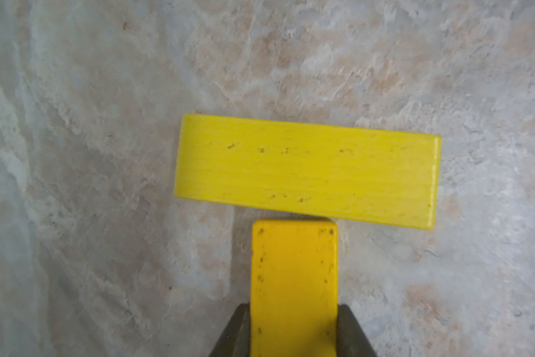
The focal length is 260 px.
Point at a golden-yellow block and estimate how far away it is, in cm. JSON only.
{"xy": [293, 267], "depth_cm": 8.4}
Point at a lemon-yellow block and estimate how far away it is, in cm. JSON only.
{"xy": [305, 171], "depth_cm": 8.6}
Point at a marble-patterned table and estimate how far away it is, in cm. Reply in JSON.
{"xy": [54, 81], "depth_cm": 11.0}
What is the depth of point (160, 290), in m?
0.102
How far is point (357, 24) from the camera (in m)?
0.097
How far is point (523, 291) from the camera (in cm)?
8.8
